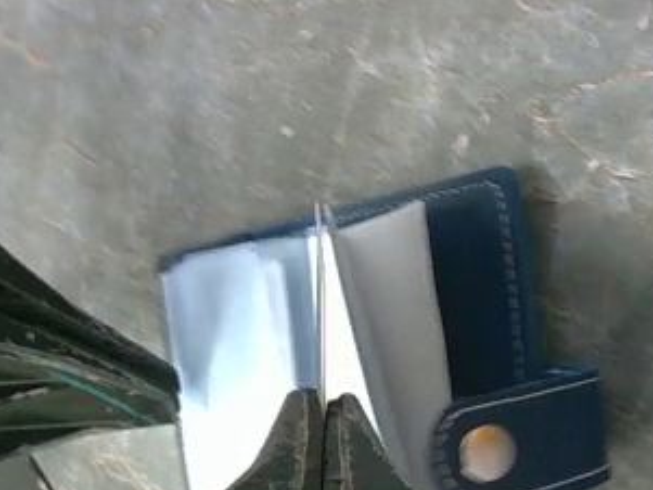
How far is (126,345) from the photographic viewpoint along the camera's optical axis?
26.4 cm

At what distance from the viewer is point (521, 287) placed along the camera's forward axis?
0.579 feet

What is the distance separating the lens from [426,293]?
18.6 centimetres

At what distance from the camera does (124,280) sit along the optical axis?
12.93 inches

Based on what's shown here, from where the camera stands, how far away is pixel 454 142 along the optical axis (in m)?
0.200

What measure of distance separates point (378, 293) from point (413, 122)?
0.158 feet

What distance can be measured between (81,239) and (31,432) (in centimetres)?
11.1

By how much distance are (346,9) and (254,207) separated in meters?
0.066

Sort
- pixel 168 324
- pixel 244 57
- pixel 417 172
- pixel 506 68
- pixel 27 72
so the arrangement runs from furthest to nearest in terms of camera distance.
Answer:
1. pixel 27 72
2. pixel 168 324
3. pixel 244 57
4. pixel 417 172
5. pixel 506 68

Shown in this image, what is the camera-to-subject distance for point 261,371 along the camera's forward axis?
241mm

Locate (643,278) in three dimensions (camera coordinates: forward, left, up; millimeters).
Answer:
(165, -62, -7)

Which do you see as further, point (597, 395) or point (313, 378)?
point (313, 378)

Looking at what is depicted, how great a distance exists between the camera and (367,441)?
0.117 meters

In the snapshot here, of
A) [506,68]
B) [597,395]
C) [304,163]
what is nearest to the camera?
[597,395]

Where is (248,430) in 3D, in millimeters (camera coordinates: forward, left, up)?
(250, 23, -55)

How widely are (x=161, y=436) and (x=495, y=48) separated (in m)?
0.194

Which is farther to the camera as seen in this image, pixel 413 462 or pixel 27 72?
pixel 27 72

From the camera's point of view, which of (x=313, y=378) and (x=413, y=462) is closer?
(x=413, y=462)

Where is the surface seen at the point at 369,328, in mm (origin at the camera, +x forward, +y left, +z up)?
(184, -9, -18)

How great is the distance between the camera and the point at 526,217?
0.606 ft

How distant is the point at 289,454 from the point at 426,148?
0.369 ft

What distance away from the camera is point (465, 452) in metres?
0.148

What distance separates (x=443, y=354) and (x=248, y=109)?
0.367 ft
